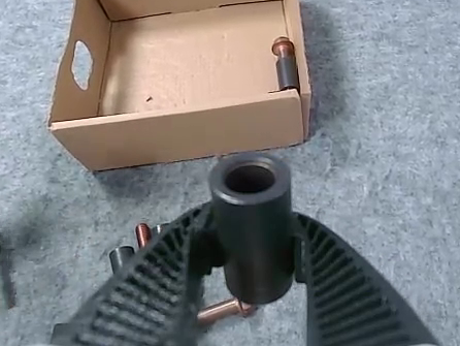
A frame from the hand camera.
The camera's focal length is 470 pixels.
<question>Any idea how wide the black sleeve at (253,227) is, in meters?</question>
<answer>0.020 meters</answer>
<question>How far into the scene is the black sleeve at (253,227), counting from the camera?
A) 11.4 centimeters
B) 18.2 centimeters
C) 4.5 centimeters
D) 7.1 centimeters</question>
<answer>A</answer>
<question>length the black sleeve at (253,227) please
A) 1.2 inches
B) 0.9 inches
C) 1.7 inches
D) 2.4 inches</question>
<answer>C</answer>
